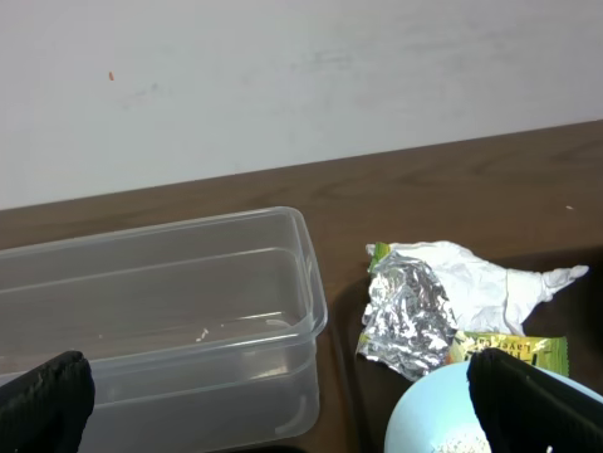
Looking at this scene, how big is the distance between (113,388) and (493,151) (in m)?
0.541

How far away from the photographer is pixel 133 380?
0.679 feet

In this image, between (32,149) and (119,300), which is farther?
(32,149)

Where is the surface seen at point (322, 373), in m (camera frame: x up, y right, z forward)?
(-0.104, 0.014, 0.291)

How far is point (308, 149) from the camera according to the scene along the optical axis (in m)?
0.593

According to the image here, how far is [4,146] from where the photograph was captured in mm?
549

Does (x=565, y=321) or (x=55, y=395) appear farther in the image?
(x=565, y=321)

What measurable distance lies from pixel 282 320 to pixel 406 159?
13.24 inches

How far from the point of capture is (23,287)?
31.1 centimetres

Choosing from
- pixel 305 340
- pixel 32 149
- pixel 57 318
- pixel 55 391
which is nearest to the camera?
pixel 55 391

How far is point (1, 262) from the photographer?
0.980 ft

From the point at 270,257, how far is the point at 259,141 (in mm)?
303

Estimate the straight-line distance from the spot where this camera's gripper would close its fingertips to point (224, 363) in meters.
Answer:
0.122

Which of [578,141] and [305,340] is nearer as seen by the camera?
[305,340]

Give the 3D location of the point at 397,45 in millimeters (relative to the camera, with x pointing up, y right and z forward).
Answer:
(234, 124, 535)

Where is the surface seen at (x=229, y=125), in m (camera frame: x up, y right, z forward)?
(0.141, -0.102, 0.566)

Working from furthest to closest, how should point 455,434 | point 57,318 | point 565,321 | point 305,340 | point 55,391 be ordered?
point 57,318, point 565,321, point 455,434, point 305,340, point 55,391

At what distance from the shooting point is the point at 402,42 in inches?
20.97

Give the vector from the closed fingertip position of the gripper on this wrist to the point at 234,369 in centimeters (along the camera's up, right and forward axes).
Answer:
(-4.0, -2.9, 11.5)

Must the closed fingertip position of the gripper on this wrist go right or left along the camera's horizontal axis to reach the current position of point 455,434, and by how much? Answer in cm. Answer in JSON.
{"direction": "right", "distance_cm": 9.2}

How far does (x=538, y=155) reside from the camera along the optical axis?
54.0cm

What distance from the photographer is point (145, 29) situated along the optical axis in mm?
495

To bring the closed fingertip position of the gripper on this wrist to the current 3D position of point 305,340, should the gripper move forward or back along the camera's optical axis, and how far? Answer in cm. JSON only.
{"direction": "forward", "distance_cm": 10.9}

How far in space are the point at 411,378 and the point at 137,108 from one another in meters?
0.477

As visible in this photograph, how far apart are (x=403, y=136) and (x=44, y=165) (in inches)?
20.54

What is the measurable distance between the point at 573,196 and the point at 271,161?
371mm

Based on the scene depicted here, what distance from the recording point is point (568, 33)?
0.546m
